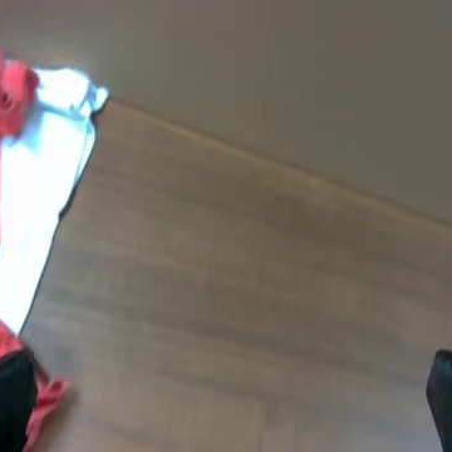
What's the remaining forward stroke to the pale blue garment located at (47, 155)? No need to be exact. -> 312 mm
Does the pale blue garment lie left or right of the jaws? -> left
